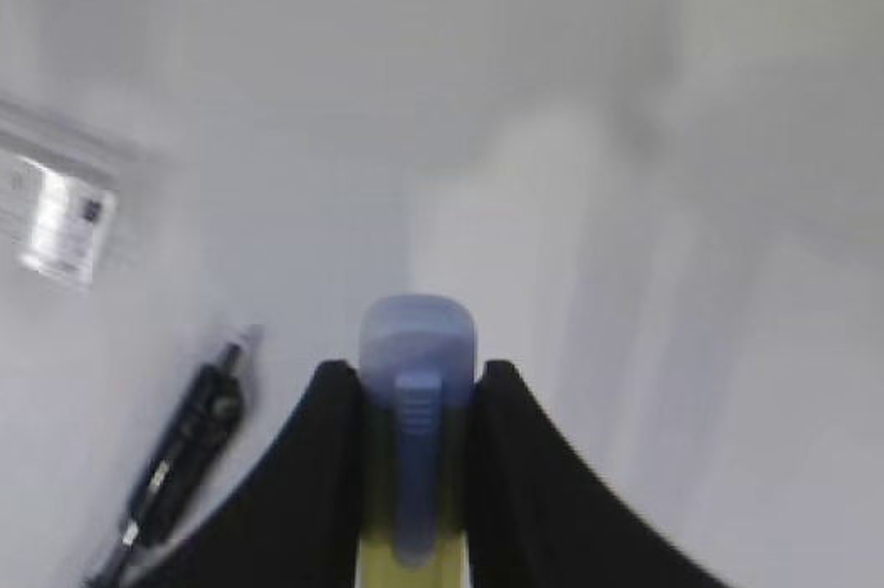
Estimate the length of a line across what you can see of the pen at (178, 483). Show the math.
True span ≈ 1.5 cm
Edges: (146, 466), (196, 493)
Apparent span = √((196 - 146)² + (493 - 466)²) = 57 px
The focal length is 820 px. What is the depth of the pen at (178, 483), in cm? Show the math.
Distance from the camera = focal length × true span / apparent span = 820 × 1.5 / 57 = 21.6 cm
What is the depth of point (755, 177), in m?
0.212
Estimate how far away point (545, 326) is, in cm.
21.8
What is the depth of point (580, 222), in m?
0.214
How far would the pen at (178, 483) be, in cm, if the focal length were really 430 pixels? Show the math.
Distance from the camera = focal length × true span / apparent span = 430 × 1.5 / 57 = 11.3 cm
